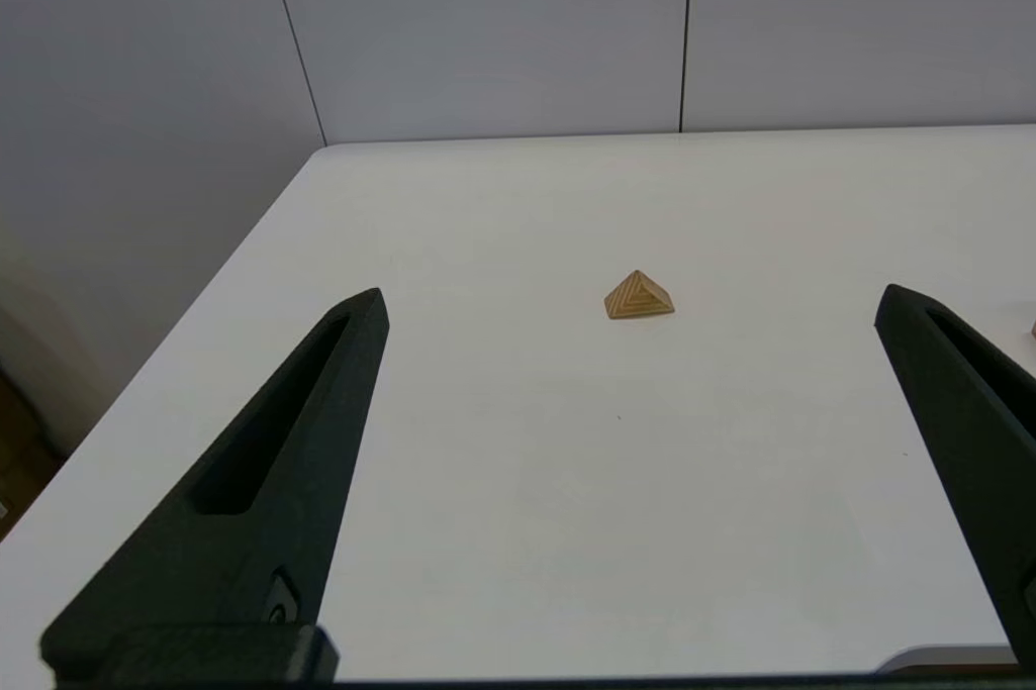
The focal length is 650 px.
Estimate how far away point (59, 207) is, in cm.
78.4
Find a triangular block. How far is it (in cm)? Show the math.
Pixel: (640, 299)
Endpoints: (605, 297), (664, 290)
Size in pixels = sqrt((664 - 605)^2 + (297 - 290)^2) = 59 px
Actual size: about 4.2 cm
Depth = focal length * actual size / size in pixels = 650 * 4.2 / 59 = 46.3 cm
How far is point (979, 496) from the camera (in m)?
0.093
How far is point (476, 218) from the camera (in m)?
0.580
